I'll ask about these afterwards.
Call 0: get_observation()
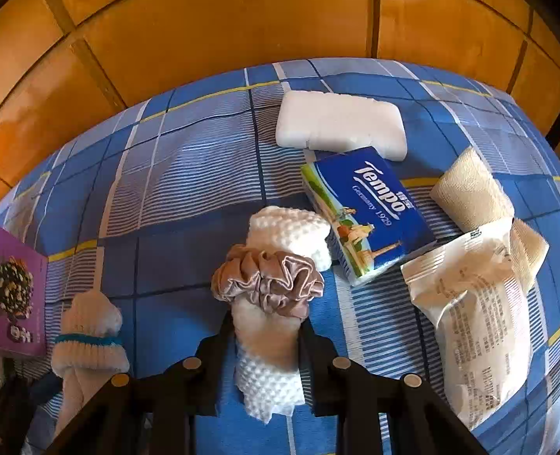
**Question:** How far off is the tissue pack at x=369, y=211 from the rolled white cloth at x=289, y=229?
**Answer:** I get 1.7 inches.

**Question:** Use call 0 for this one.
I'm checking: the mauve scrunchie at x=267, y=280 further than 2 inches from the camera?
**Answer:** Yes.

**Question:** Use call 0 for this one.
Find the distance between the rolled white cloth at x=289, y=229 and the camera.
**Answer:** It's roughly 4.5 inches from the lens.

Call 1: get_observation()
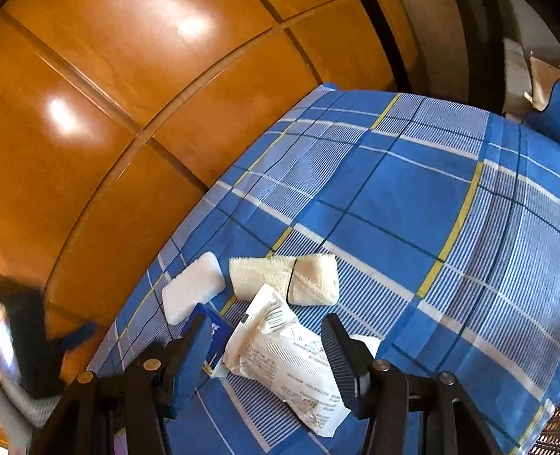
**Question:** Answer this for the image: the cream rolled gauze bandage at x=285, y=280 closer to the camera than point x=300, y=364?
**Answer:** No.

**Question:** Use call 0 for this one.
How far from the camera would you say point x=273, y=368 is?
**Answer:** It's 3.6 inches away.

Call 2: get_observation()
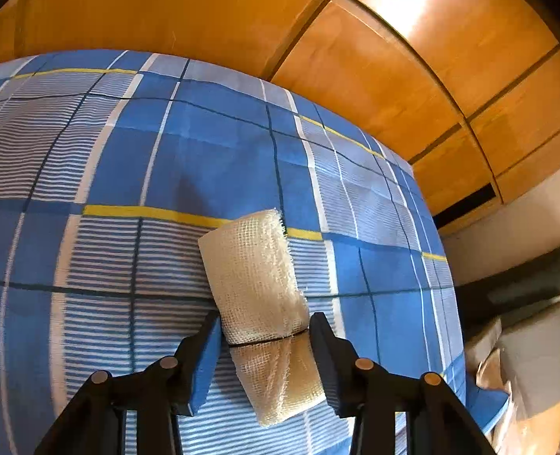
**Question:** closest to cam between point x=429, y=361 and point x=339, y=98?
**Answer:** Point x=429, y=361 is in front.

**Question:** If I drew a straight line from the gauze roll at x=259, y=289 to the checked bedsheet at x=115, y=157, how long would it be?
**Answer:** ~4.9 inches

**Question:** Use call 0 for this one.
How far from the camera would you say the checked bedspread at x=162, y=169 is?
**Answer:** Depth: 7.3 inches.

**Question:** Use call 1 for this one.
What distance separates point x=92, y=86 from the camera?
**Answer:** The depth is 9.9 inches.

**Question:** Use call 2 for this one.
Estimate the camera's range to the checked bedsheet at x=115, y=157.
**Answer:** 5.0 inches from the camera.

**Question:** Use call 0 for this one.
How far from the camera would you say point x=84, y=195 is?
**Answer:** 7.4 inches.

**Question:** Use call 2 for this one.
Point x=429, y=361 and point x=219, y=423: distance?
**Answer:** Approximately 9.2 inches.

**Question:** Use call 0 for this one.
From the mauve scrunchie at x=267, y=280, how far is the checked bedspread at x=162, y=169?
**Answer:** Around 5.8 inches, point to point.

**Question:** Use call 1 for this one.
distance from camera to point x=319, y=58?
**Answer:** Approximately 19.2 inches.

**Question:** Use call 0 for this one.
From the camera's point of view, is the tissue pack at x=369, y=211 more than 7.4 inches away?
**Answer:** No.

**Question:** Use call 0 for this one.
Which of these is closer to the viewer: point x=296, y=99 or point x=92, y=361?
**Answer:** Point x=92, y=361.

